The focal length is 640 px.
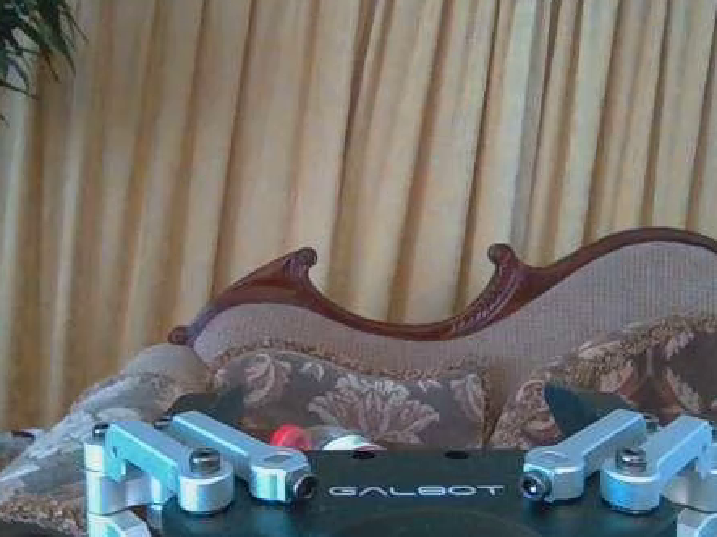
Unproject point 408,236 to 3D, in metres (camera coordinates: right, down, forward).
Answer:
(0.182, -0.117, 2.331)

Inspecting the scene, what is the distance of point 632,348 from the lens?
1.604 metres

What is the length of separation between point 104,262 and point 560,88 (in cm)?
176.8

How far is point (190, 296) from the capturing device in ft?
7.483

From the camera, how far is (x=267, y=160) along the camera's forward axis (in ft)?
7.446

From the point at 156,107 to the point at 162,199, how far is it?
32.1 cm

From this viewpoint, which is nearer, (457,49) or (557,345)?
(557,345)

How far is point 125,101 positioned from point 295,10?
67.2cm

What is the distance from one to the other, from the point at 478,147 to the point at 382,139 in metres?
0.347

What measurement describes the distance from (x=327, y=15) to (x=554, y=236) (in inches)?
45.53

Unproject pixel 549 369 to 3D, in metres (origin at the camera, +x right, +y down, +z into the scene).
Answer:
(0.486, 0.257, 1.631)

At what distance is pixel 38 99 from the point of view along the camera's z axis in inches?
85.40

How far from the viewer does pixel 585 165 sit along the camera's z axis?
92.52 inches

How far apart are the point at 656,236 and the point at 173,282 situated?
1600 mm

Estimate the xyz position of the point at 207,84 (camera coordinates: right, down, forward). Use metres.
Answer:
(-0.527, -0.643, 2.213)

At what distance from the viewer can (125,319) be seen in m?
2.289

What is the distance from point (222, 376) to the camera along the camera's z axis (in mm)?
1500

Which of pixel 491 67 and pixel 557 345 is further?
pixel 491 67

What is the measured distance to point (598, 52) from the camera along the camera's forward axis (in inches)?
90.96

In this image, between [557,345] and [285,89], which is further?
[285,89]

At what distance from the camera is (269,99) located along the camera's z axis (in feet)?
7.367
